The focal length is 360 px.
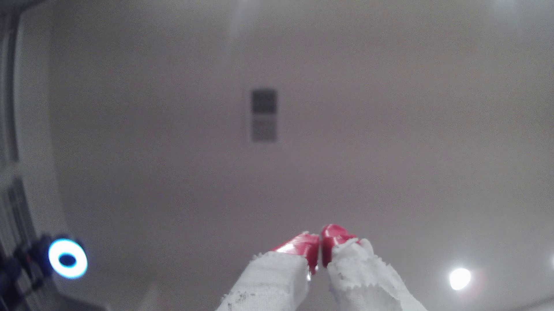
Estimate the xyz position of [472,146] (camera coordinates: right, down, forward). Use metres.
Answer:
(0.442, -0.041, 0.765)

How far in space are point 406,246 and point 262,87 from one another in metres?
0.540

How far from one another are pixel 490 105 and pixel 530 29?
26.5 centimetres

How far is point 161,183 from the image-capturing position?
84.9 cm

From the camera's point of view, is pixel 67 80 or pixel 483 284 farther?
pixel 483 284

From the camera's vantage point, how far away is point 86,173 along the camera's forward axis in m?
0.855

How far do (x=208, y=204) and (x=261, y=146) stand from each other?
0.671ft

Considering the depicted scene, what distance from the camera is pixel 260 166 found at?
0.816m

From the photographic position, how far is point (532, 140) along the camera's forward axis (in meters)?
0.745

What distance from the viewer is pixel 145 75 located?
29.82 inches

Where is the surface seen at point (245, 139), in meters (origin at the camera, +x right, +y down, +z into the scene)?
(-0.103, -0.052, 0.797)

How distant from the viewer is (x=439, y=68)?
0.707 meters

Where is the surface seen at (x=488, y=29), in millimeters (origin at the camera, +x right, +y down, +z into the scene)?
(469, -318, 660)

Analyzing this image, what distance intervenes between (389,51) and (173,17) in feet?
1.599

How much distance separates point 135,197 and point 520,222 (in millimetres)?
1097

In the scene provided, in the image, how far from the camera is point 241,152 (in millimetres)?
807

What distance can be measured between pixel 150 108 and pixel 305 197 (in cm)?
42.7

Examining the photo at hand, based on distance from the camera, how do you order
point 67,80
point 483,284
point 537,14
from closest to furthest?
point 537,14
point 67,80
point 483,284

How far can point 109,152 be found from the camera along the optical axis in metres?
0.829

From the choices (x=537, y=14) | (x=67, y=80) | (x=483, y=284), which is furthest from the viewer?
(x=483, y=284)

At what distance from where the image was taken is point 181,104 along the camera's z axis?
777 mm
